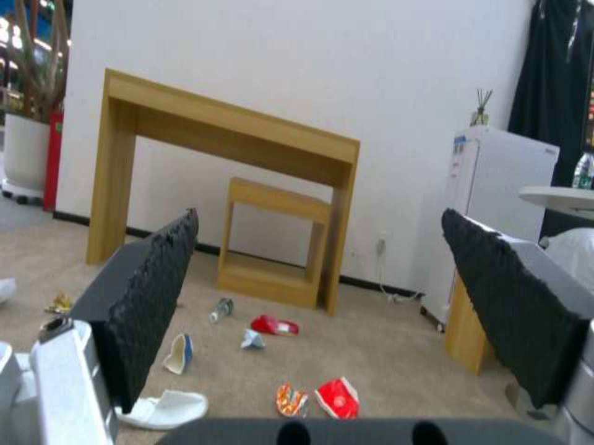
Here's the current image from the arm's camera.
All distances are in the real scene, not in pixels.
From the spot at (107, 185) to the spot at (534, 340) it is 5.9 feet.
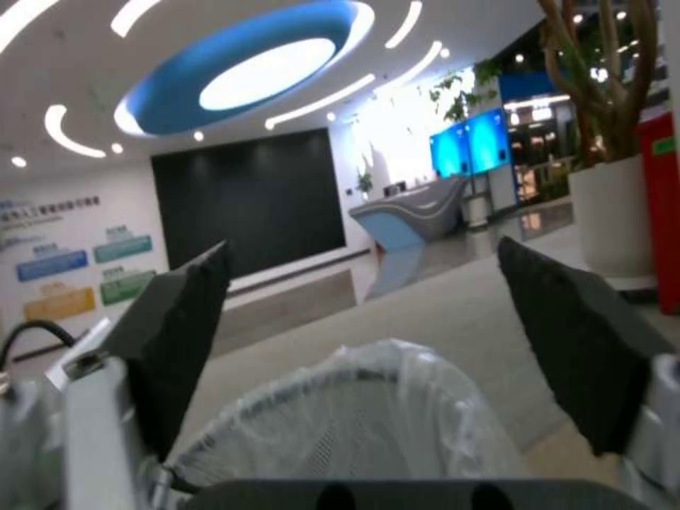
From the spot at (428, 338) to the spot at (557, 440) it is 3.0 feet.
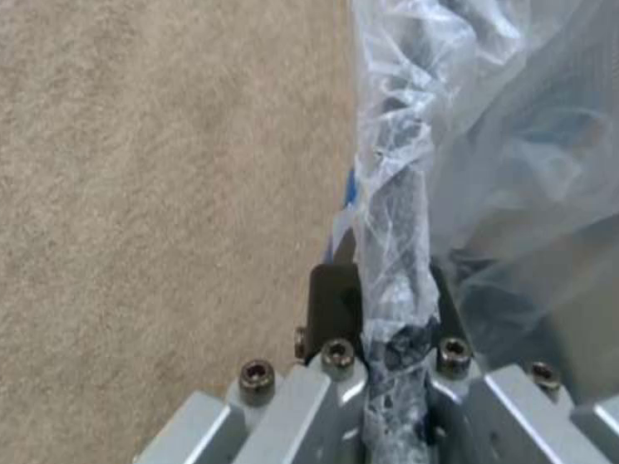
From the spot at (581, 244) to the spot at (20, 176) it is 1.3 feet.
